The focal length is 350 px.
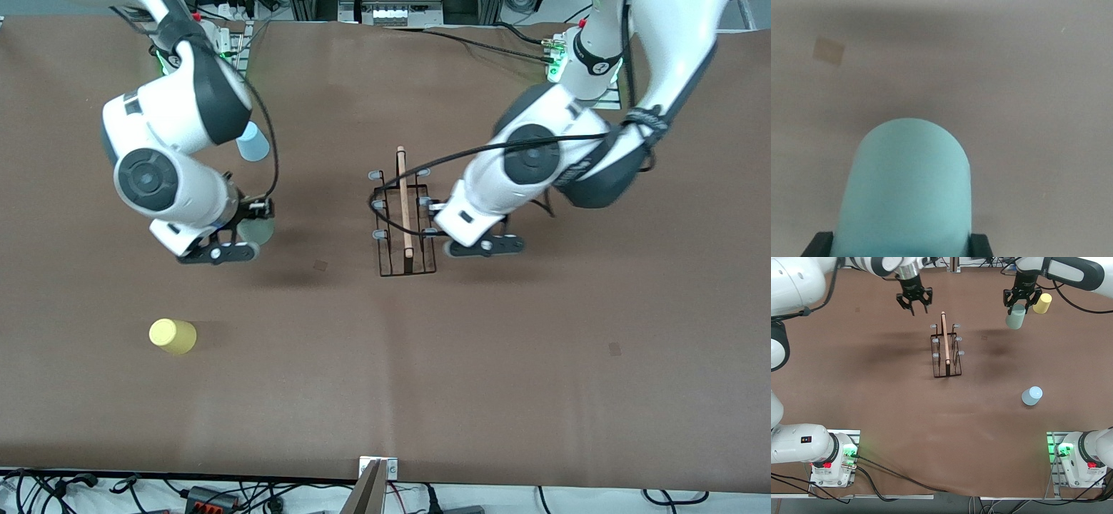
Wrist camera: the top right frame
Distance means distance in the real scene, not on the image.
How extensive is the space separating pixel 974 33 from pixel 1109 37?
13.7 centimetres

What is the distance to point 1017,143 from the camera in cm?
40.4

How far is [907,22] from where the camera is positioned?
0.343 metres

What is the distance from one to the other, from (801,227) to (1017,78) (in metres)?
0.333

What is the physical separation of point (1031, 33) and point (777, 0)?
0.828ft

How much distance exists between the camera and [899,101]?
14.88 inches

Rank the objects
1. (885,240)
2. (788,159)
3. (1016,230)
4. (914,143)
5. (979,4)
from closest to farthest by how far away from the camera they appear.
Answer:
1. (885,240)
2. (914,143)
3. (979,4)
4. (788,159)
5. (1016,230)

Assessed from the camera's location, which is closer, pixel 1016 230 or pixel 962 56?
pixel 962 56

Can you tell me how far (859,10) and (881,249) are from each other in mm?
274

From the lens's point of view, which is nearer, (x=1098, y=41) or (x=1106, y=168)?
(x=1098, y=41)

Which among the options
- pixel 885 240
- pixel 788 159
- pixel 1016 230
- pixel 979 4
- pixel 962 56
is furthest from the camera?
pixel 1016 230

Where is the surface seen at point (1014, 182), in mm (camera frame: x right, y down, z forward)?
(88, 66, 428)

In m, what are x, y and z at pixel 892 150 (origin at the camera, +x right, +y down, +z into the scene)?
(-0.024, 0.011, 0.169)

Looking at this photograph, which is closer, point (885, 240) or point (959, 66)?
point (885, 240)

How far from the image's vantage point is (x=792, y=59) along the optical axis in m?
0.355

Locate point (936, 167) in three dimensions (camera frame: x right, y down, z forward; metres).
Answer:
(-0.003, 0.018, 0.161)

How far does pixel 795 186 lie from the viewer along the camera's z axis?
0.423 metres

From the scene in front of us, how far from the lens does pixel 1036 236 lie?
466 millimetres

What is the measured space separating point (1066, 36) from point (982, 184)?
194 mm

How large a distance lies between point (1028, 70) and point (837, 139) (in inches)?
8.89

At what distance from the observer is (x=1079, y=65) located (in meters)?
0.367

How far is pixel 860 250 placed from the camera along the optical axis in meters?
0.121

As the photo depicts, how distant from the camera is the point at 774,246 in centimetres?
46.5
